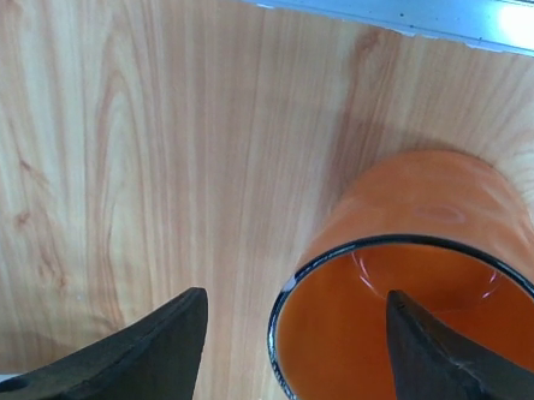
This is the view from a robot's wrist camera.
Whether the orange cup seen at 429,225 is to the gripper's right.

yes

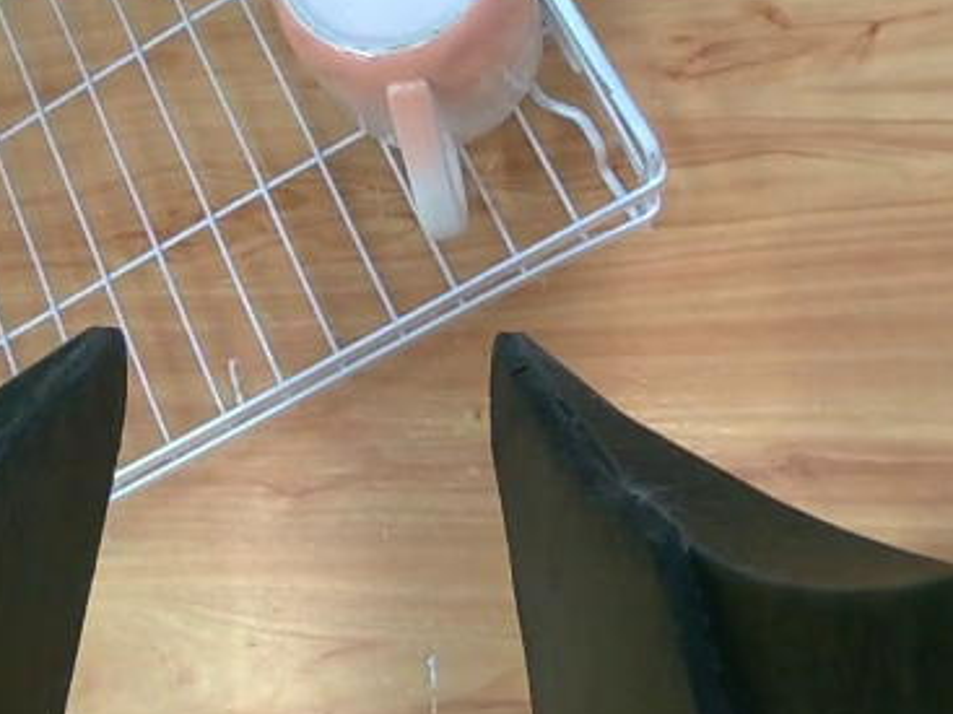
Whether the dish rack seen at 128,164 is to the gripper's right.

no

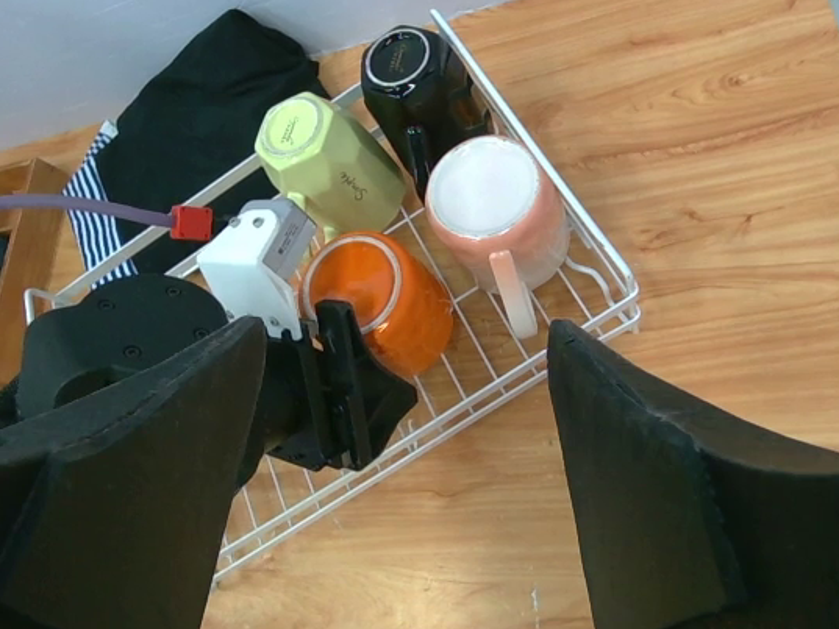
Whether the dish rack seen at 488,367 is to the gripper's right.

yes

